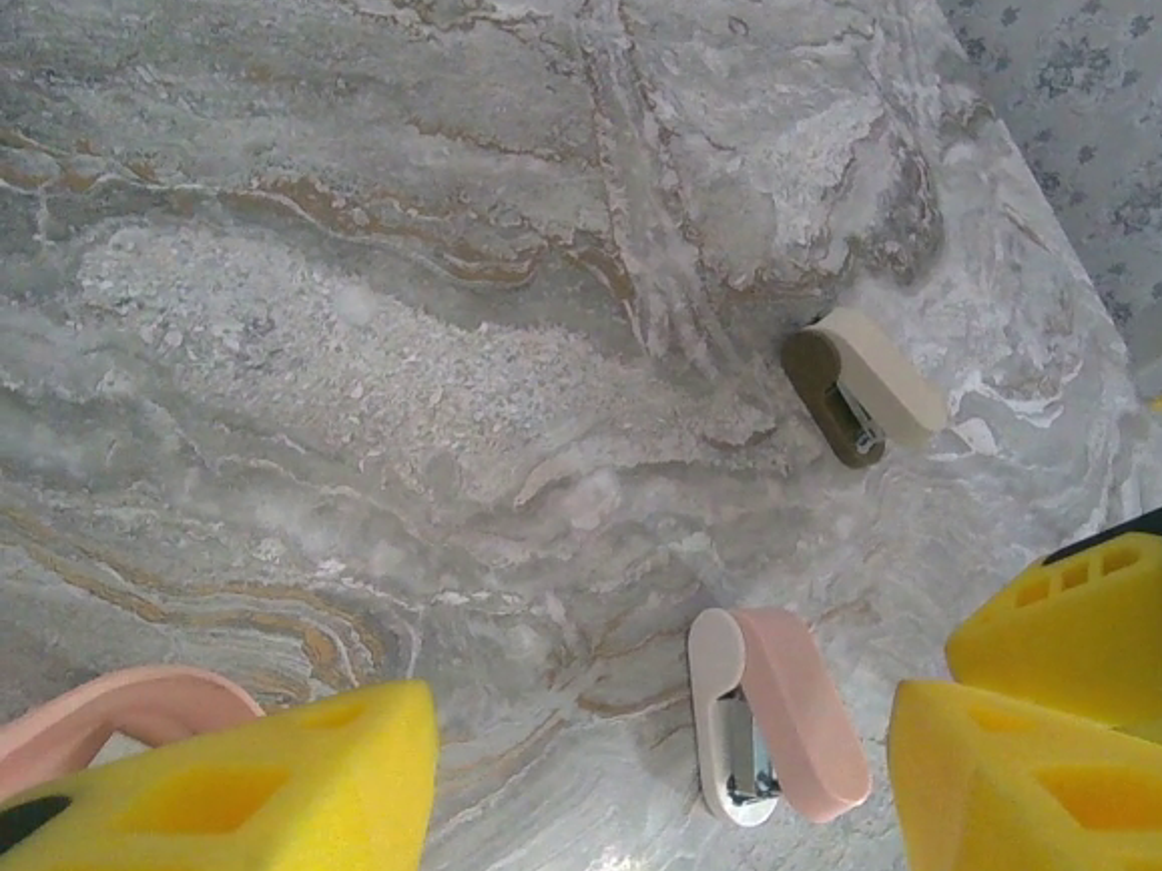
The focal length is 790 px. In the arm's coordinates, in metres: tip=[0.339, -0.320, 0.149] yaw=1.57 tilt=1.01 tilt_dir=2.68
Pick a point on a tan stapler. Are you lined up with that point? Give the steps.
Tan stapler: pixel (863, 392)
Spot straight below the gripper: (357, 750)
Offset right in the picture ≈ 0.167 m
Offset up in the picture ≈ 0.133 m
Picture right, in the arm's axes = (cos(yaw), sin(yaw)) = (cos(1.57), sin(1.57)) = (0.001, 1.000)
Picture up, in the arm's axes = (-sin(yaw), cos(yaw)) = (-1.000, 0.001)
Move = offset right × picture right + offset up × picture up = 0.167 × (0.001, 1.000) + 0.133 × (-1.000, 0.001) = (-0.133, 0.167) m
New position = tip + move = (0.339, -0.320) + (-0.133, 0.167) = (0.206, -0.153) m
Length of the move = √((-0.133)² + 0.167²) = 0.213 m
Lined up (within 0.02 m)? 0.213 ≥ 0.02, so no
